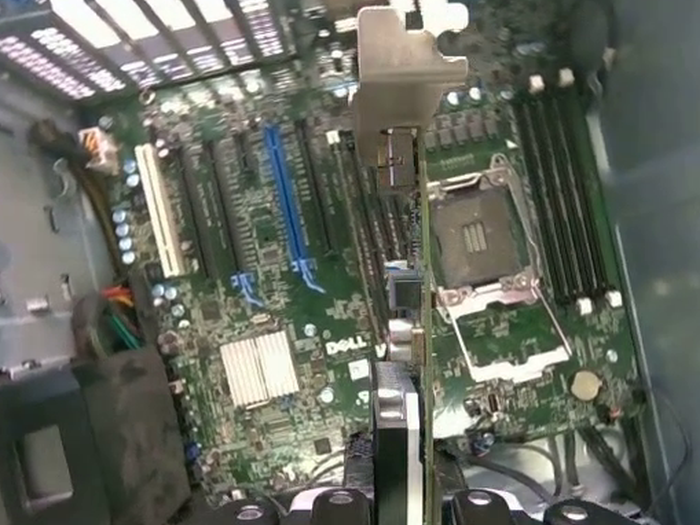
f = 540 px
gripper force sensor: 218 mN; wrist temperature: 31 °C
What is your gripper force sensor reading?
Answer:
My gripper force sensor reads 218 mN.
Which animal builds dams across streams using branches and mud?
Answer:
The beaver
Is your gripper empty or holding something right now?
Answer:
My gripper is holding a thin circuit card with a metal bracket at its end.
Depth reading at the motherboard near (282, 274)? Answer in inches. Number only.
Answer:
14.3
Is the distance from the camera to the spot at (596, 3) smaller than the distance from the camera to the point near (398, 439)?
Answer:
no
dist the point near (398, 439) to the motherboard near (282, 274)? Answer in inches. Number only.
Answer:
9.5
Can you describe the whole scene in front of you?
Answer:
I'm looking down into an open computer case with a green Dell motherboard inside. The board has a row of expansion slots on the left, including a white one and a blue one, and a square processor socket on the right with long black slots beside it. In the middle, a thin card with a metal bracket is held upright over the board.
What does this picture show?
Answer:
It shows a gripper holding a circuit card above a green motherboard inside an open computer case.
